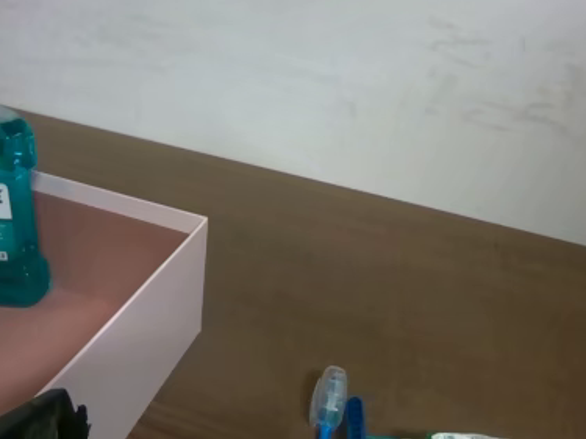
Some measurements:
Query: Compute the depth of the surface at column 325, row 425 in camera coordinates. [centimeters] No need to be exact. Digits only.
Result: 30
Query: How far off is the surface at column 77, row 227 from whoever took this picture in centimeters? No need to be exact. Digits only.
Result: 35
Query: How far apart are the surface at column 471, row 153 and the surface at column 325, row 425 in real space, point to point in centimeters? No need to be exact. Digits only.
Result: 39
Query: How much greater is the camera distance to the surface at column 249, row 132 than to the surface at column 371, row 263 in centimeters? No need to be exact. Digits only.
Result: 15
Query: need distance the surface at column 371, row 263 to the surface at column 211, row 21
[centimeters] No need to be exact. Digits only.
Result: 33
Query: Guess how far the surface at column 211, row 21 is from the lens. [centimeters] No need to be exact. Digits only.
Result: 59
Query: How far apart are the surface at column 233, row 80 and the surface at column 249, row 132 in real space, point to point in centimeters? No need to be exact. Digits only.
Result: 6
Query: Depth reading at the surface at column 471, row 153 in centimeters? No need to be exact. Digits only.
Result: 58
